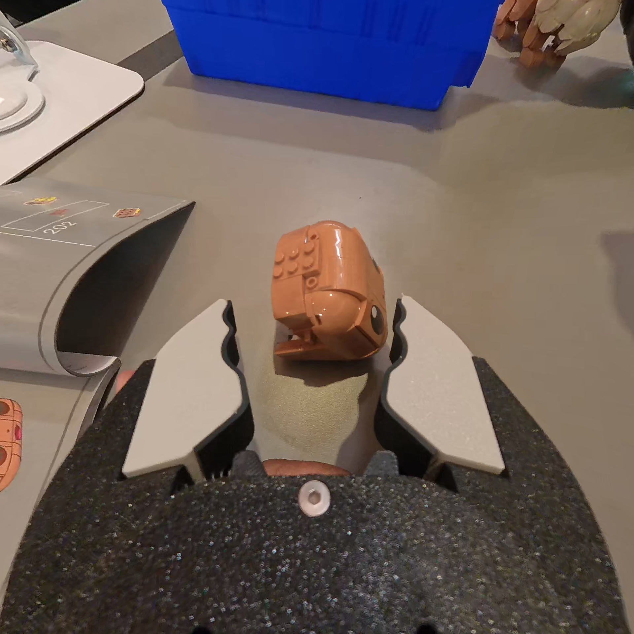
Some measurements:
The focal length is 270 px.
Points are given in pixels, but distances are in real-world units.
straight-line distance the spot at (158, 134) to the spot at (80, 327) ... 7.5 inches
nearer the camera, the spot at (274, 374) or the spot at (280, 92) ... The spot at (274, 374)
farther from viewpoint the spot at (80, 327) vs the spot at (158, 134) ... The spot at (158, 134)
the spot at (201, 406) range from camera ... 2.8 inches
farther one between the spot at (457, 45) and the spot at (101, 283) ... The spot at (457, 45)
